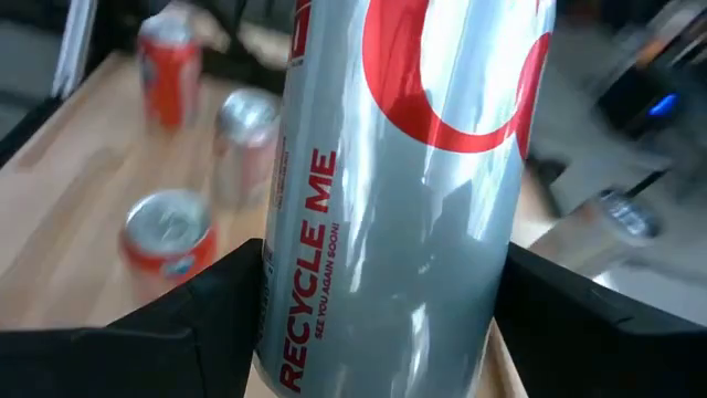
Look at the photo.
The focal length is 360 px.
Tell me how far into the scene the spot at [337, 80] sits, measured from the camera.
7.1 cm
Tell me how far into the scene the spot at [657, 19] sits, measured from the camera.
358.7 cm
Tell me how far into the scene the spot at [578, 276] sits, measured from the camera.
7.8 cm
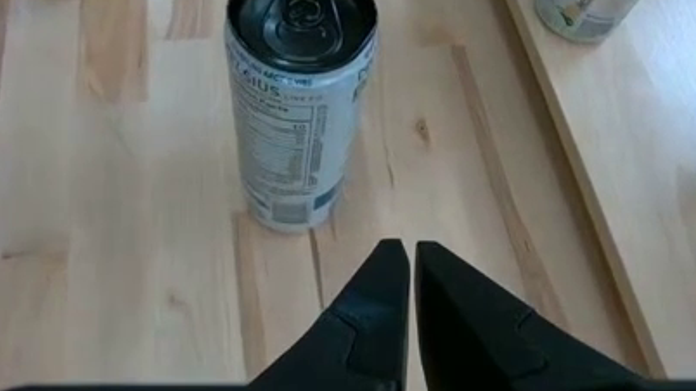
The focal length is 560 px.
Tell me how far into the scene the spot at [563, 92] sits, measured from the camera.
34.1 cm
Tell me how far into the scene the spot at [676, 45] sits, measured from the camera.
36.8 cm
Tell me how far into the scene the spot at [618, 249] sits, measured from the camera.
30.1 cm
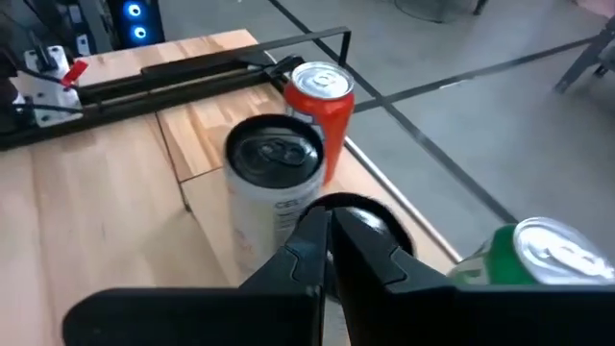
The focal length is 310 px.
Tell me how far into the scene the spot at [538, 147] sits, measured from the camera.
181.7 cm
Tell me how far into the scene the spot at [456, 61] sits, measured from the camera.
238.4 cm
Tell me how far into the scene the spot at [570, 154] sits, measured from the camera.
180.7 cm
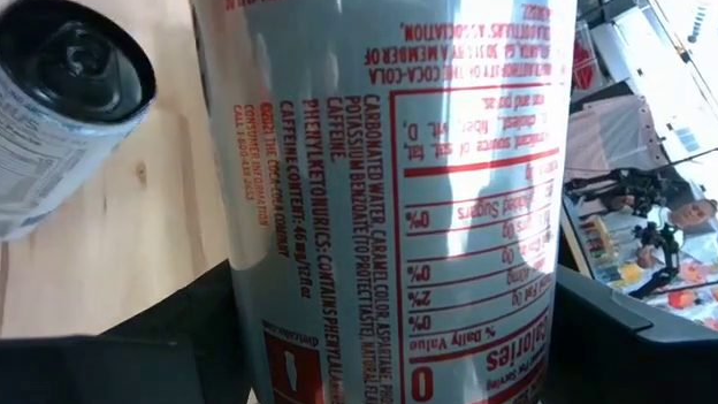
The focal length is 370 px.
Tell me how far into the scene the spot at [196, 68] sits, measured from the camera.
39.8 cm
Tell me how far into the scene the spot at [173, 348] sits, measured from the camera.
5.5 cm
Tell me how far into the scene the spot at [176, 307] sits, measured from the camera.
6.7 cm
